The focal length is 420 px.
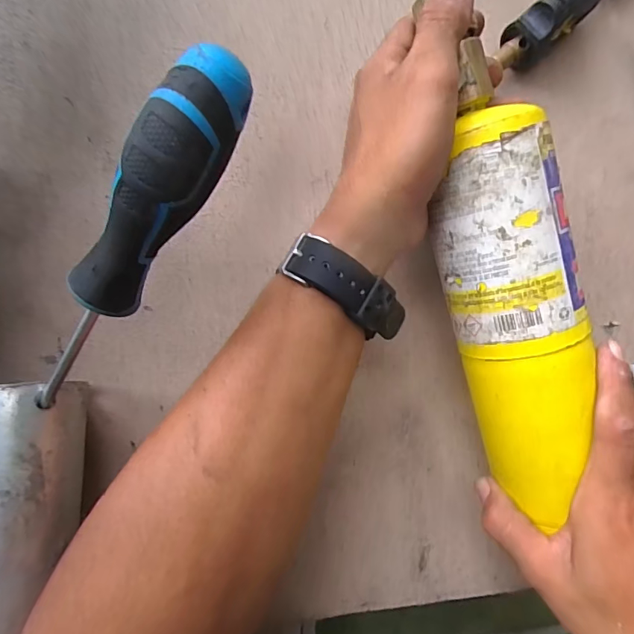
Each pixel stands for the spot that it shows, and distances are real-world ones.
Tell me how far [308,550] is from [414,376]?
0.467 feet

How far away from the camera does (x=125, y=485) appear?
180mm

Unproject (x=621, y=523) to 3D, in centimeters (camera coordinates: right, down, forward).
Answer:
(15.4, 10.4, 21.3)

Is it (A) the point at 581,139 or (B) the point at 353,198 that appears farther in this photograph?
(A) the point at 581,139

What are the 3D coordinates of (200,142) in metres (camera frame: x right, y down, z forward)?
(-0.040, -0.060, 0.143)

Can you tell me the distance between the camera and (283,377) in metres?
0.192

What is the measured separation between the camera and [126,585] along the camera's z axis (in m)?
0.161

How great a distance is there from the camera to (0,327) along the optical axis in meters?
0.272

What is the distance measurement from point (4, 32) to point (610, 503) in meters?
0.429

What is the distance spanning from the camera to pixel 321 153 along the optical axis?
284 mm

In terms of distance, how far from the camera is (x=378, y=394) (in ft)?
0.974

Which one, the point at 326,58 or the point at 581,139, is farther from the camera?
the point at 581,139

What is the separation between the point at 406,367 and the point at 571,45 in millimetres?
265

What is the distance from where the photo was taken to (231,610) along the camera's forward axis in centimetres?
17.8

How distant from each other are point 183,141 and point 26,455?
6.71 inches

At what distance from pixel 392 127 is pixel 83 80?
7.79 inches

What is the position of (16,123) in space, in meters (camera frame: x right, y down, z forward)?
(-0.181, -0.117, 0.254)

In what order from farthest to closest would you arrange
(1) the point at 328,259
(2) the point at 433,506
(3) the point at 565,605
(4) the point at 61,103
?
(2) the point at 433,506, (4) the point at 61,103, (3) the point at 565,605, (1) the point at 328,259

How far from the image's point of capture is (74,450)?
0.763ft

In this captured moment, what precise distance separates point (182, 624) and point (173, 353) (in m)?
0.154

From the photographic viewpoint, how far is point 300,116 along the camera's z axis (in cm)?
28.2

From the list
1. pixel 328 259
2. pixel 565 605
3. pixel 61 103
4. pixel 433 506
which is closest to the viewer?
pixel 328 259

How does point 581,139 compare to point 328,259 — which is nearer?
point 328,259
